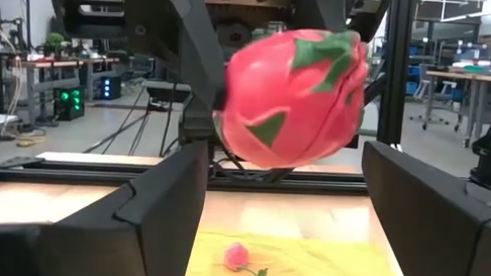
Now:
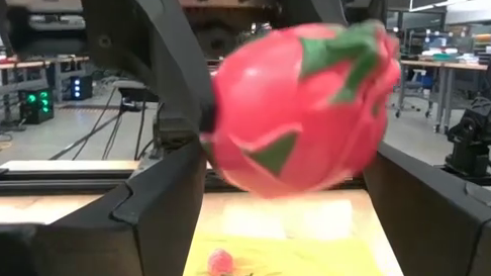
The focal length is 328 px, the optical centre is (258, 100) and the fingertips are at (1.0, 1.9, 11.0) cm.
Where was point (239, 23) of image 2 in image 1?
[256, 20]
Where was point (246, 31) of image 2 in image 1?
[260, 28]
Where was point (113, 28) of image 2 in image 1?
[148, 20]
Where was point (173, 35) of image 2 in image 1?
[196, 29]
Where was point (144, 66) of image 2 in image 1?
[172, 53]
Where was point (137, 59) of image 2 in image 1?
[166, 47]
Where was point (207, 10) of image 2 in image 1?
[229, 8]
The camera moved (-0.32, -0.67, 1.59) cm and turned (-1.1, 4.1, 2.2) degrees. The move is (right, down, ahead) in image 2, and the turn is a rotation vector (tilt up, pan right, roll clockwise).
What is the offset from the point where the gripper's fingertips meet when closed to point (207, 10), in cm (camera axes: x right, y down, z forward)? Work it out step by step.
Match in image 1: (229, 8)
Lens distortion: small
With the camera's turn undone = (229, 8) rotated by (1.1, -4.1, -2.2) degrees = (201, 2)
Shift in y = 2 - 10 = -8 px, too small to triangulate
Depth ~ 16.1 cm
Right of the camera = (x - centre x) * depth / focal length = (207 - 258) * 16.1 / 328 = -2.5 cm
Down from the camera = (y - centre y) * depth / focal length = (10 - 100) * 16.1 / 328 = -4.4 cm
Offset = (right, down, depth) - fingertips = (-2.5, -4.4, 16.1) - (1.0, 1.9, 11.0) = (-3.5, -6.3, 5.1) cm
Is that point where the fingertips would close? no
